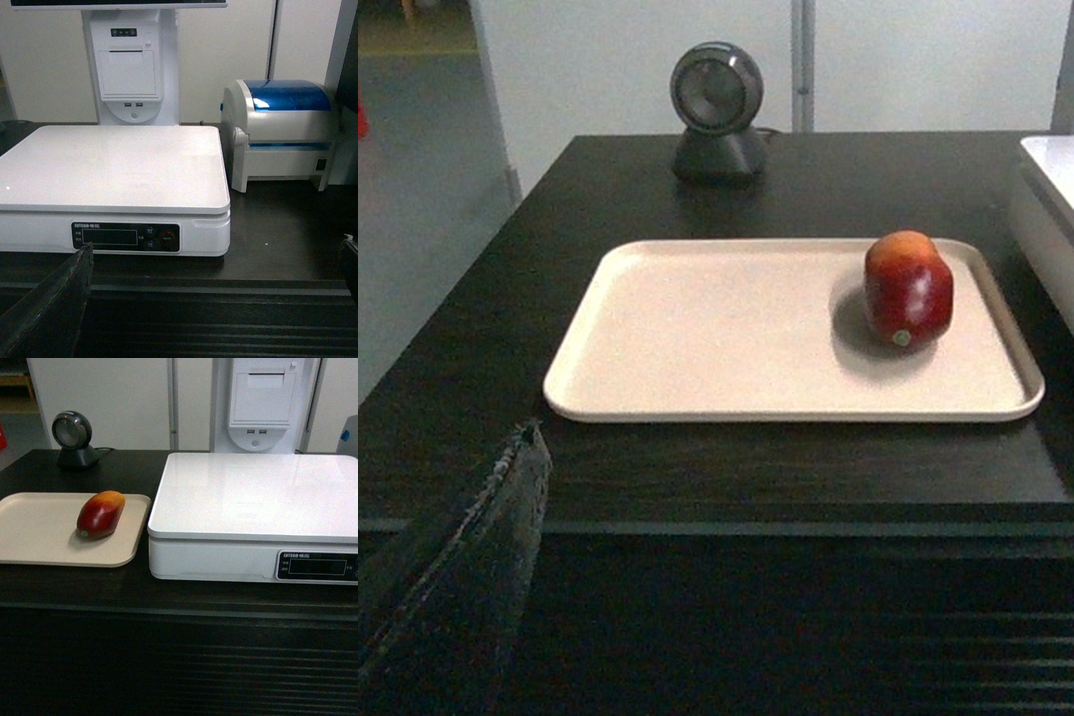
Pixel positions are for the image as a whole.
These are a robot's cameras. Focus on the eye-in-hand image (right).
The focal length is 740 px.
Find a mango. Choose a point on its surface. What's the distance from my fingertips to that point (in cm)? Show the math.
Where the fingertips would meet: at (845, 459), depth ≈ 10.0 cm
Mango: at (910, 288), depth ≈ 46.1 cm
Ahead = object depth - fingertip depth = 46.1 - 10.0 = 36.1 cm
Right of the fingertips ≈ 7.1 cm
Down from the fingertips ≈ -2.5 cm
Total distance = √(ahead² + right² + down²) = √(36.1² + 7.1² + (-2.5)²) = 36.9 cm
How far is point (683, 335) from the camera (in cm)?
50.8
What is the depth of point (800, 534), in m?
0.38
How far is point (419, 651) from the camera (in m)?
0.07
